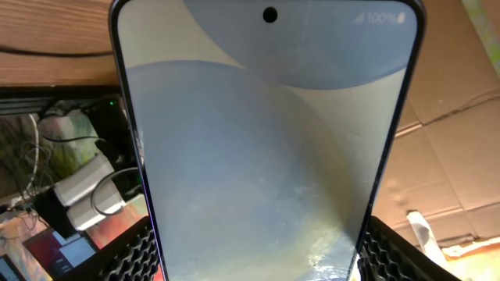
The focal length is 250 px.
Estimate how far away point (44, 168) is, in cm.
121.1
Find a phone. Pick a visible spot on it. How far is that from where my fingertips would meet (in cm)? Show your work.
Where the fingertips would meet: pixel (248, 230), depth ≈ 9.5 cm
Phone: pixel (264, 81), depth ≈ 6.4 cm
Ahead = object depth − fingertip depth = 6.4 − 9.5 = -3.1 cm
Right of the fingertips ≈ 0.4 cm
Down from the fingertips ≈ -4.9 cm
Total distance = √(ahead² + right² + down²) = √((-3.1)² + 0.4² + (-4.9)²) = 5.8 cm
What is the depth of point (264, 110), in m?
0.067
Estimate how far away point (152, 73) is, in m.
0.064
